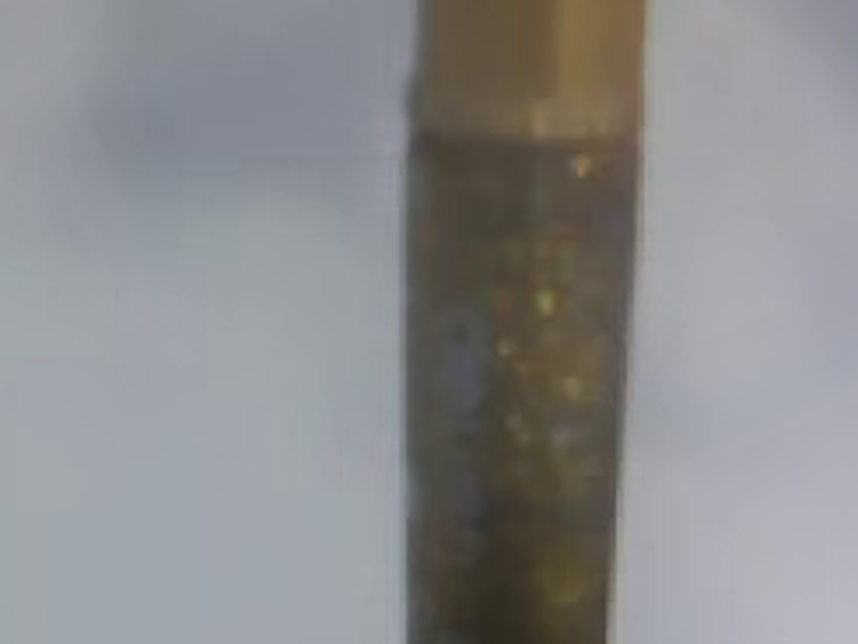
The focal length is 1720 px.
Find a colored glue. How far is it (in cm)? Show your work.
Location: (527, 292)
Edge pixels: (409, 428), (622, 438)
Span in pixels = sqrt((622 - 409)^2 + (438 - 428)^2) = 213 px
Physical span: about 1.3 cm
Depth = focal length * physical span / span in pixels = 1720 * 1.3 / 213 = 10.5 cm
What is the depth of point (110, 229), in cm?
34.0
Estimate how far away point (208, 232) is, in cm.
34.9
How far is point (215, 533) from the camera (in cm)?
33.3
